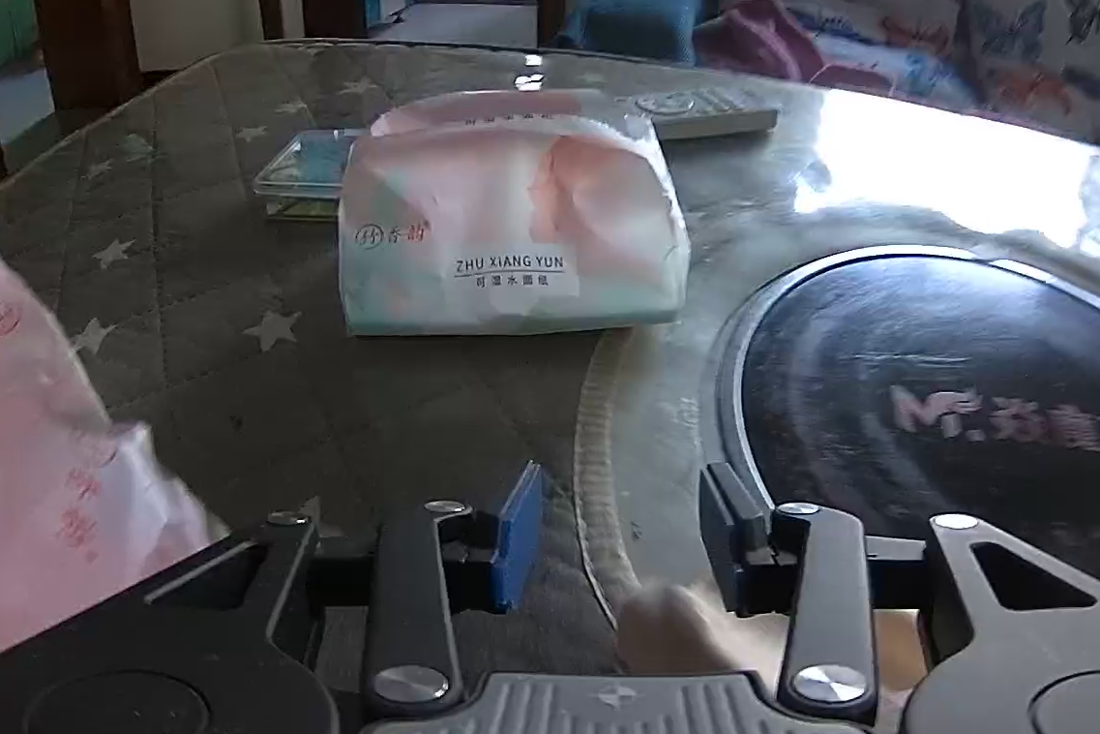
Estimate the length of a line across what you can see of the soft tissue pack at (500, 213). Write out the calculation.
True size ≈ 11.3 cm
Edges: (338, 213), (682, 213)
Apparent size = 682 − 338 = 344 px
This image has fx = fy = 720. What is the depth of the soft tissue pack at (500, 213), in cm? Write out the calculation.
Depth = focal length × true size ÷ apparent size = 720 × 11.3 ÷ 344 = 23.7 cm
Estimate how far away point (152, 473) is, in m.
0.14
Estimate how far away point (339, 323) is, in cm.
24.9
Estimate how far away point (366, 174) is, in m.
0.22
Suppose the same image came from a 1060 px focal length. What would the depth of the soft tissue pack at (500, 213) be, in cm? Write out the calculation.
Depth = focal length × true size ÷ apparent size = 1060 × 11.3 ÷ 344 = 34.8 cm
